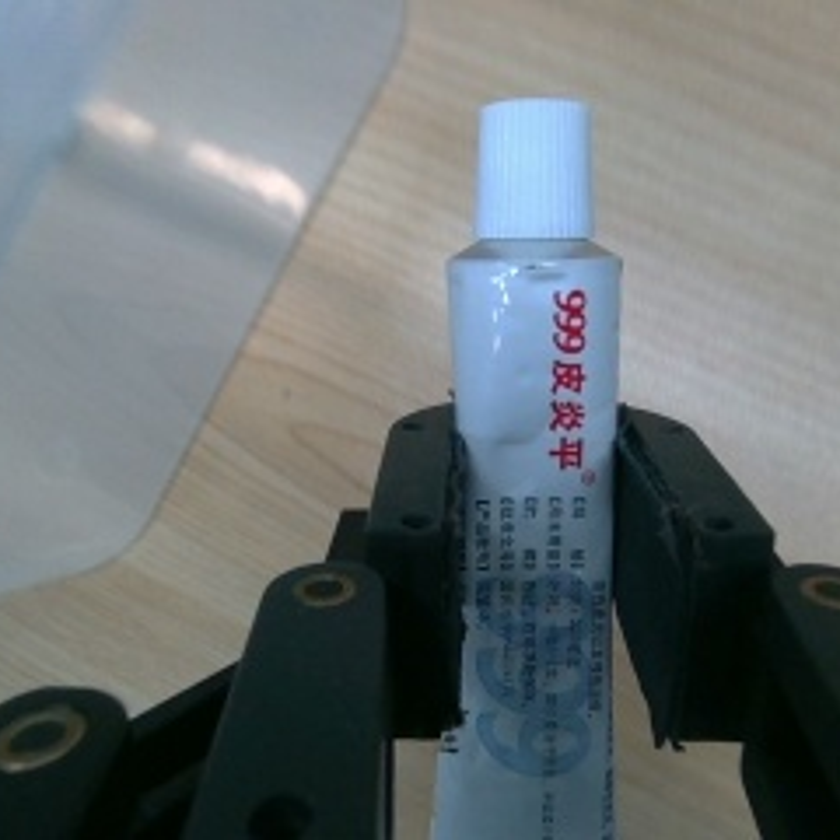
Q: What's the minimum gripper opening that fits around the white cap near column 537, row 131 (meters)? Tell me briefly.
A: Best guess: 0.013 m.
Q: I'm wondering how far the white cap near column 537, row 131 is from the small white tube near column 537, row 295. (in meters) Answer in a sentence.
A: That's roughly 0.020 m.
Q: i need the depth for the white cap near column 537, row 131
(in meters) Answer in a sentence.
A: I'd say 0.092 m.
